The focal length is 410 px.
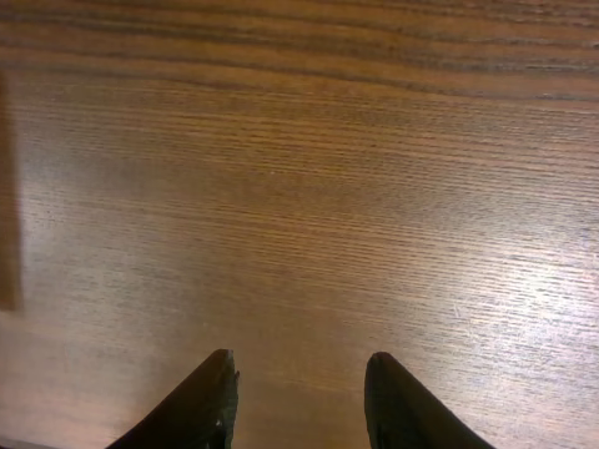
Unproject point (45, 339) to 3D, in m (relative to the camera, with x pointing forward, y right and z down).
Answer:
(0.278, -0.176, 0.080)

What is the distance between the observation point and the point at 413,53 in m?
0.164

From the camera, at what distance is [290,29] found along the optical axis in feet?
0.552

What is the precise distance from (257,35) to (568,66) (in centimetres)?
12.5

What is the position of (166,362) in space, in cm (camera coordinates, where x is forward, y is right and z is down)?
(26.6, -8.8, 9.1)

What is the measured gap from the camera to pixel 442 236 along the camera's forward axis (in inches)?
7.70

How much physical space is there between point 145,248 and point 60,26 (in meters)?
0.116

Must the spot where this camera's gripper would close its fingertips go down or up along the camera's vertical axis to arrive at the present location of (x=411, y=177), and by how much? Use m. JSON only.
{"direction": "up", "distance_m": 0.056}

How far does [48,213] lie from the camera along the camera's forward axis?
0.231 metres

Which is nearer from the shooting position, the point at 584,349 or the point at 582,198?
the point at 582,198

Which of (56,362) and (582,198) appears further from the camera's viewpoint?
(56,362)

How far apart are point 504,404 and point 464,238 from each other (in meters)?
0.112

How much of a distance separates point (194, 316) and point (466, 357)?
159mm

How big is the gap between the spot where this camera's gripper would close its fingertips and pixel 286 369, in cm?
16.5

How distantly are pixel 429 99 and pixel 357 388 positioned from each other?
17.2 cm

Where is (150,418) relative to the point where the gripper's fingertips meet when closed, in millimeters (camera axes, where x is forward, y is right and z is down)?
(-33, -23, -5)

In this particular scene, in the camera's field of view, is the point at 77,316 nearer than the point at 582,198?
No

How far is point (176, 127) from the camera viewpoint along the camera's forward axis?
0.642 feet

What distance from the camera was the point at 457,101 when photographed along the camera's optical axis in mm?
169

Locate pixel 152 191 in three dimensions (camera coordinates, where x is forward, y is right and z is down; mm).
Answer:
(213, -77, -17)

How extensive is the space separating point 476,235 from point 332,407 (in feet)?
0.471

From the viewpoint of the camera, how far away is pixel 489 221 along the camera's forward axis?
18.8 cm

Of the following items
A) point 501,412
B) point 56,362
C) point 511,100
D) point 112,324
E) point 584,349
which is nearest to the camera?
point 511,100

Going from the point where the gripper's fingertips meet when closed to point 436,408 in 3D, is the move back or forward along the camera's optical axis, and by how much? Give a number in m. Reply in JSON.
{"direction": "back", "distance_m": 0.029}

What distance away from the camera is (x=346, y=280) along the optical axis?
0.215 meters

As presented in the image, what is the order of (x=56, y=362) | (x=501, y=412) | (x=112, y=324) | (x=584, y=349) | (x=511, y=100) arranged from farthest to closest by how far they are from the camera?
(x=56, y=362)
(x=112, y=324)
(x=501, y=412)
(x=584, y=349)
(x=511, y=100)

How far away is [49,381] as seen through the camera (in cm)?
29.8
